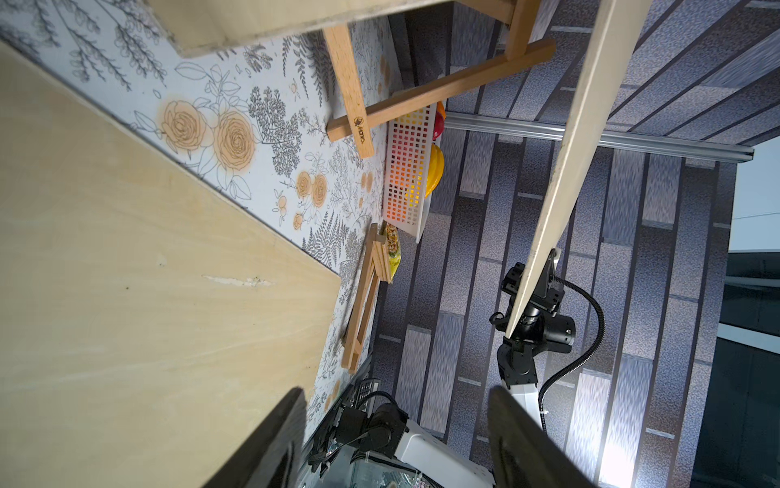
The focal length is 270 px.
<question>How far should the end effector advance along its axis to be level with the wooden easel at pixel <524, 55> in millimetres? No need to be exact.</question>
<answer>300 mm</answer>
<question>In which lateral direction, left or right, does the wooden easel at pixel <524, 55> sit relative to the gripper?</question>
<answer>Right</answer>
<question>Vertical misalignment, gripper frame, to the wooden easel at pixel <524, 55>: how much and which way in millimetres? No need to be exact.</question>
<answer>Up: 125 mm</answer>
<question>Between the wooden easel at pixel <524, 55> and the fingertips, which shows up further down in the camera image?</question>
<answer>The fingertips</answer>
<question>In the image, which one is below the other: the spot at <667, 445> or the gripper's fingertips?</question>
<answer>The spot at <667, 445></answer>
